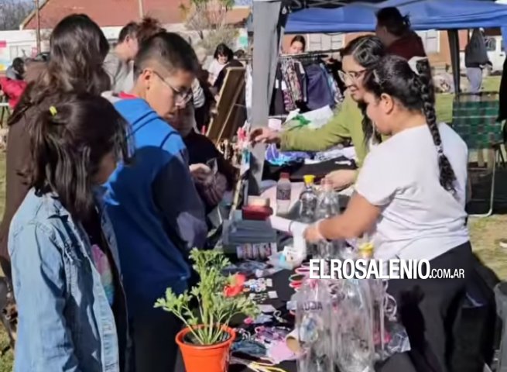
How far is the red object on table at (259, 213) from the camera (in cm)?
297.7
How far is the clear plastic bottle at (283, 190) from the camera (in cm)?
324.2
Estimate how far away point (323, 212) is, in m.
2.918
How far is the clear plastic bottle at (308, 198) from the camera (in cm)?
305.9
